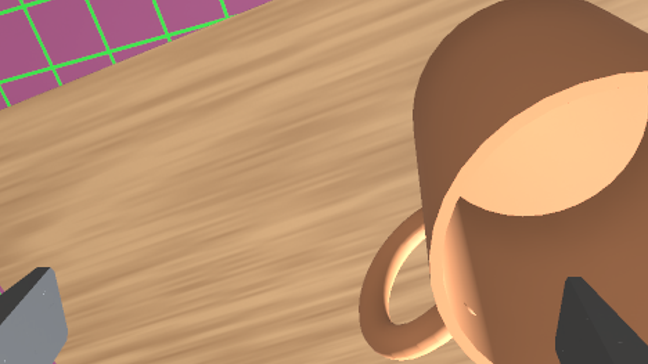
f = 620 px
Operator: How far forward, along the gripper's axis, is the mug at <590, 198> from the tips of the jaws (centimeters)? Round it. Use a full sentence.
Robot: The approach depth from the fingertips to the mug at <590, 198> is about 12 centimeters.
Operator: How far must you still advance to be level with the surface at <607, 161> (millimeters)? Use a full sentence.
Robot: The forward offset of the surface at <607, 161> from the gripper's fingertips along the approach axis is 124 millimeters.
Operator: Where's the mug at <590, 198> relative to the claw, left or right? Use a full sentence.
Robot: To bring the tool in line with the mug at <590, 198>, nudge it right.
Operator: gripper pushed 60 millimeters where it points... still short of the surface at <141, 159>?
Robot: Yep
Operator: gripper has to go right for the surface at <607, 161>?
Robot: Yep
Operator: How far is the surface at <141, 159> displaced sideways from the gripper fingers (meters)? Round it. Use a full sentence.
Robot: For the fingers to line up with the surface at <141, 159>, the hand should shift 0.08 meters to the left.
